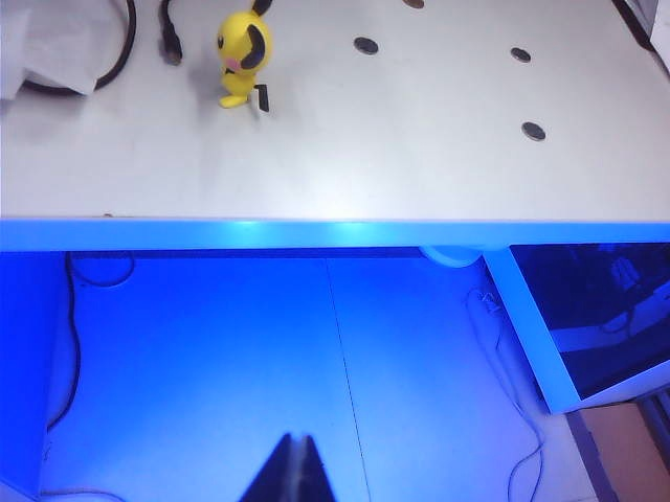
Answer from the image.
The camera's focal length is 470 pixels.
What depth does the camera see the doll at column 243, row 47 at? Roughly 252 millimeters.
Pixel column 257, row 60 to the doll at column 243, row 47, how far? approx 10 millimeters
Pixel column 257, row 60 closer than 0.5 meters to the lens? yes
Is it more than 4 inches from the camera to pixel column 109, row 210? yes
